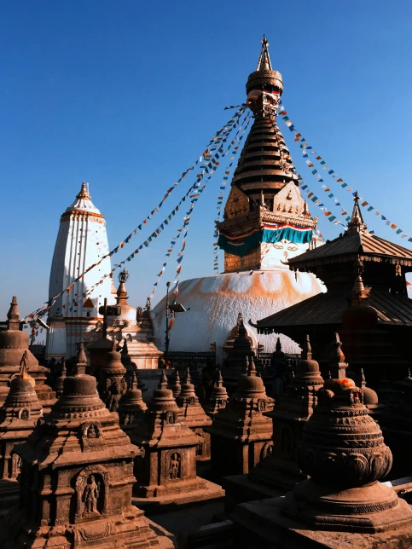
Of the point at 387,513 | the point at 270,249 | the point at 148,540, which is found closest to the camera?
the point at 387,513

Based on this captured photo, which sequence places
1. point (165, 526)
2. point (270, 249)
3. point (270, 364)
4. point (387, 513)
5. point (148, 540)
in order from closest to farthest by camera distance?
point (387, 513) → point (148, 540) → point (165, 526) → point (270, 364) → point (270, 249)

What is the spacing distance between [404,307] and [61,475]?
37.3 ft

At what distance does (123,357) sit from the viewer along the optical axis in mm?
18980

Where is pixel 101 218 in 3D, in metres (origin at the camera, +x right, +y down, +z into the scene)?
(-7.37, -3.96, 35.33)

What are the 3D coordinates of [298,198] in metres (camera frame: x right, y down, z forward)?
(5.67, -4.69, 30.41)

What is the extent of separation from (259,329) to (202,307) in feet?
33.3

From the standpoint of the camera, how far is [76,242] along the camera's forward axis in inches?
1329

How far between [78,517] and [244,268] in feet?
81.4

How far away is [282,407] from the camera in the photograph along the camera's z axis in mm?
6645

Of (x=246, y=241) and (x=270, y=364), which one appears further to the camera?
(x=246, y=241)

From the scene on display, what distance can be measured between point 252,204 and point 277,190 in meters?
1.84

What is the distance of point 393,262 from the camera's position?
48.2 ft

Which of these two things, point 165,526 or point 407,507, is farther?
point 165,526

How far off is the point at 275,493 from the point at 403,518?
2726 mm

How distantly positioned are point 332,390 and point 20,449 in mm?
3582

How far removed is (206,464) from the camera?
9452 millimetres

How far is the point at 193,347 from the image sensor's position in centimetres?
2467

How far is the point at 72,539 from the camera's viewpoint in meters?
4.60

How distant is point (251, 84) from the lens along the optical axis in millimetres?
32055

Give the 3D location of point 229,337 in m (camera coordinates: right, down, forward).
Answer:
(1.11, 2.90, 22.97)

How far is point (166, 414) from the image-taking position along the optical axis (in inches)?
294
